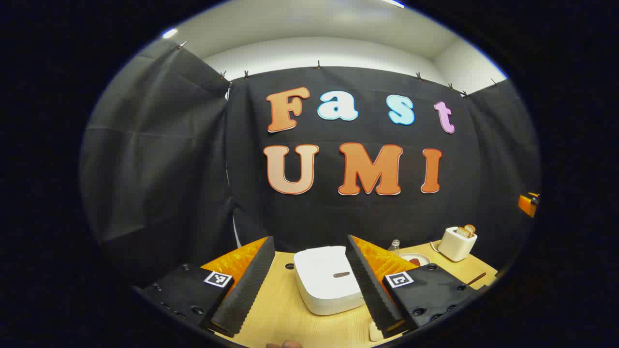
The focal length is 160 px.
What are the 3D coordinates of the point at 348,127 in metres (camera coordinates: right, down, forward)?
(0.209, -0.298, 0.784)

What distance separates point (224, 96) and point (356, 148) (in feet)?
3.178

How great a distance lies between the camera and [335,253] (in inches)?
20.58

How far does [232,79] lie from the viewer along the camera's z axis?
2.867 ft

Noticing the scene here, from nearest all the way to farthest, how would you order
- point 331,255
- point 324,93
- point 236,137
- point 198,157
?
1. point 331,255
2. point 198,157
3. point 324,93
4. point 236,137

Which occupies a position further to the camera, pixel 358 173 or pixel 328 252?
pixel 358 173

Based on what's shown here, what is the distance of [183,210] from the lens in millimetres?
535

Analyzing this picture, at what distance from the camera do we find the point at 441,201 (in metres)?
0.702

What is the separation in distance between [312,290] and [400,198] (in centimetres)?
70.8

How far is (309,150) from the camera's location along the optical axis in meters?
0.819

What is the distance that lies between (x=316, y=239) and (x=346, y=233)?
188 millimetres

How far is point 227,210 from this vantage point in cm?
87.9

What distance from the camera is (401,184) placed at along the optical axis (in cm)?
74.9

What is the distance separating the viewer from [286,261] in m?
0.698

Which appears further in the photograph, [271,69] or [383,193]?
[271,69]

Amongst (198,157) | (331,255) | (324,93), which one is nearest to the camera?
(331,255)

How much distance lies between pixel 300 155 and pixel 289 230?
19.91 inches

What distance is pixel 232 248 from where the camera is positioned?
86.6cm

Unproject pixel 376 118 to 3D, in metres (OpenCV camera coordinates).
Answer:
(0.376, -0.362, 0.754)

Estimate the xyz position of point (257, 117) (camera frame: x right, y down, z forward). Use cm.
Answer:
(-32.6, -41.3, 86.1)

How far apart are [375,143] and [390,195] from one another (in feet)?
1.080

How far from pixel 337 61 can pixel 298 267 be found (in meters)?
1.322
